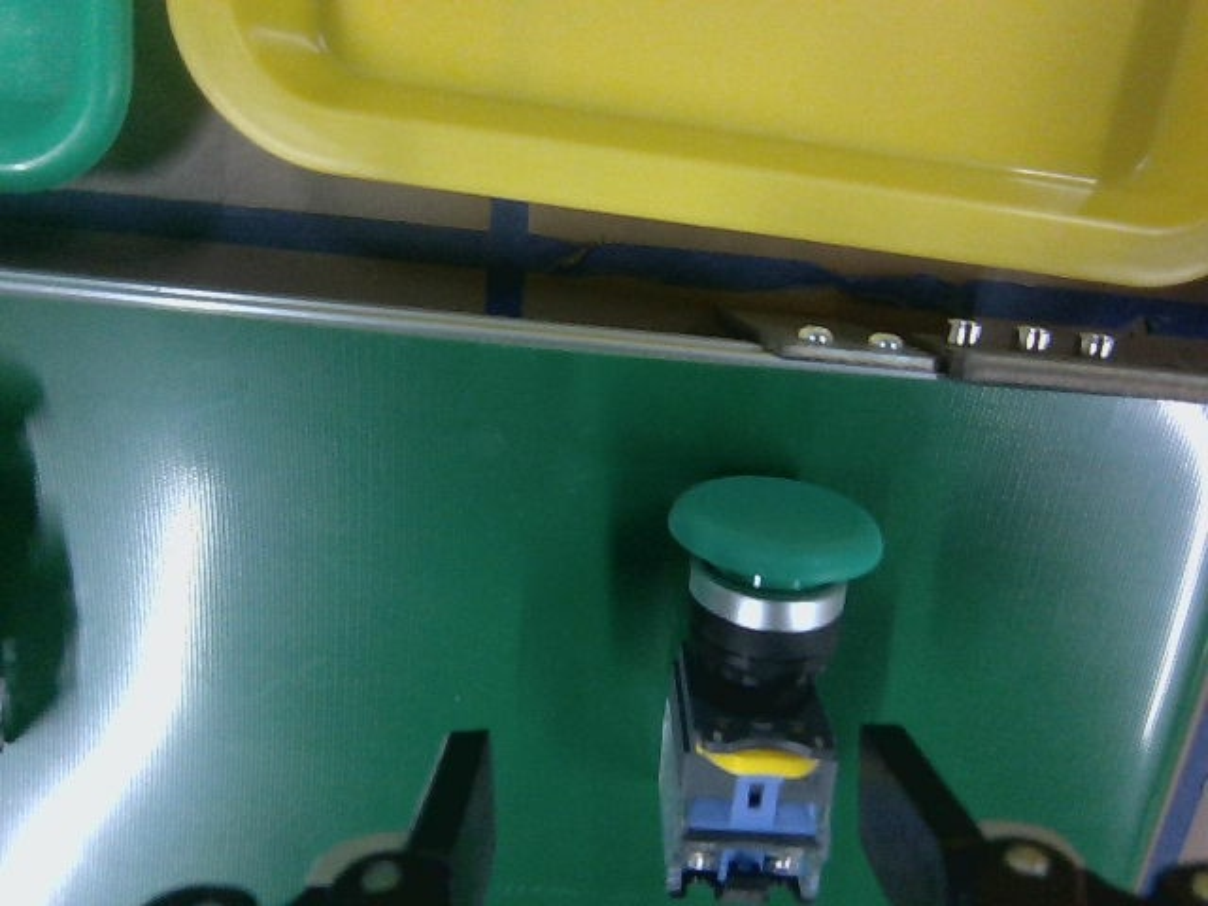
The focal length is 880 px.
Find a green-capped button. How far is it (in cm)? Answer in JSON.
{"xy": [774, 533], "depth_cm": 16.7}
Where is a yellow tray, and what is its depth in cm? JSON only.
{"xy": [1008, 133], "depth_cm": 22.5}
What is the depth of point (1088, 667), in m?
0.20
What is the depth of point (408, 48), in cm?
21.6
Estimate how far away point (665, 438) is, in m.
0.18
